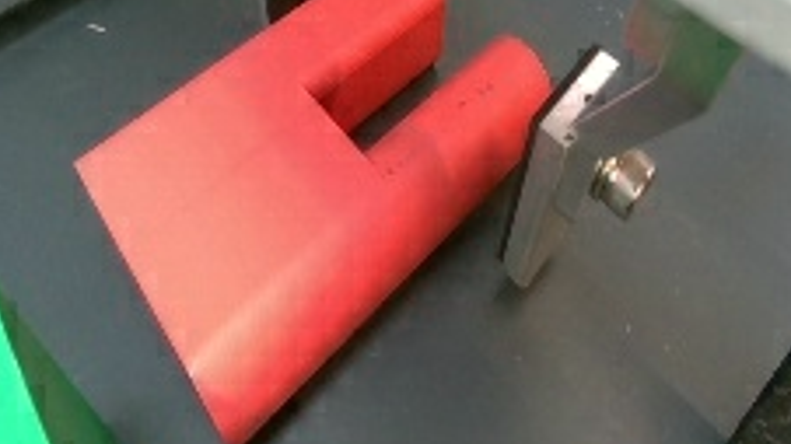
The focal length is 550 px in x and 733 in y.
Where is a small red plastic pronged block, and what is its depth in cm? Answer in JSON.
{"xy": [257, 232], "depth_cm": 11.2}
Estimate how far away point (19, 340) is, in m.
0.079
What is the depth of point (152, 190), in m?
0.118
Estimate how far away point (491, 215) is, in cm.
14.4
